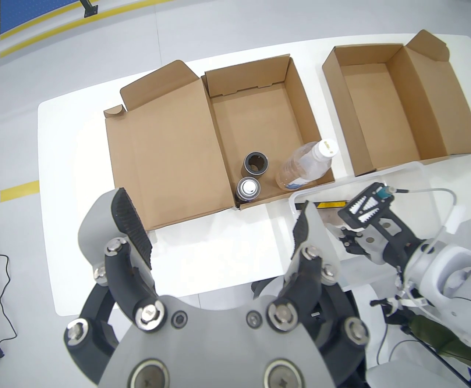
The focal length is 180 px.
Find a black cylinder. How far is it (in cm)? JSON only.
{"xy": [255, 164], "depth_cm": 39.7}
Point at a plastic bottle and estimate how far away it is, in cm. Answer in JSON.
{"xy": [306, 165], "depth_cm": 28.7}
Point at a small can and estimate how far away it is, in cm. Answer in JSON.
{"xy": [247, 188], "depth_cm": 32.5}
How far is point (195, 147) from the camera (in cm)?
38.7
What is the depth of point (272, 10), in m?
1.409
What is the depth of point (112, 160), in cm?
43.3
